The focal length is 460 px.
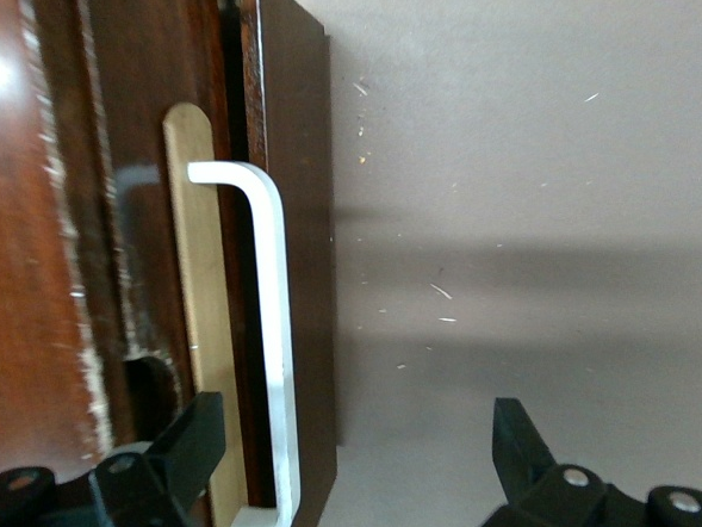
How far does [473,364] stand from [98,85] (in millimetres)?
285

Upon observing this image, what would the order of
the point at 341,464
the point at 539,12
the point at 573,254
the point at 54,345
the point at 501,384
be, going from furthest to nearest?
the point at 341,464 → the point at 501,384 → the point at 573,254 → the point at 539,12 → the point at 54,345

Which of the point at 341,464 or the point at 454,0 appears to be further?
the point at 341,464

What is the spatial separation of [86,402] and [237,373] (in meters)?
0.076

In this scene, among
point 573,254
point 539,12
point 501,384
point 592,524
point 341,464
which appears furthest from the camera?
point 341,464

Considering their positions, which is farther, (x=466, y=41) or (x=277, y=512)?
(x=466, y=41)

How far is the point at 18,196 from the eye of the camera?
0.409ft

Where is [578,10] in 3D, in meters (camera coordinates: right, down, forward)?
(0.131, -0.146, 0.265)

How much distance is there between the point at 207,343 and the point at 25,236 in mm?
77

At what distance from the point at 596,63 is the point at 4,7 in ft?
0.926

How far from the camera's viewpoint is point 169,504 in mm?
91

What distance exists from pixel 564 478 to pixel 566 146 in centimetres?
23.4

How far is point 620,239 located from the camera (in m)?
0.290

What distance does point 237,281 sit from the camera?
0.204 m

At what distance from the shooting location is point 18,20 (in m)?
0.113

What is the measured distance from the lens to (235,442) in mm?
209

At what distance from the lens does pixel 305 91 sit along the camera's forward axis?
26.1 cm

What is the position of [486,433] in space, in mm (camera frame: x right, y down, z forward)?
(102, 127, 342)

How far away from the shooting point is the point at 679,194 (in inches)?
10.89

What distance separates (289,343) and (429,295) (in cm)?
15.9

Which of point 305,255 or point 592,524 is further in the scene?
point 305,255

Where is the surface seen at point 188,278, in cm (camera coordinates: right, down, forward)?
(-6.0, 0.5, 17.0)

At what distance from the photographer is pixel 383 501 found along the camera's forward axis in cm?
37.7
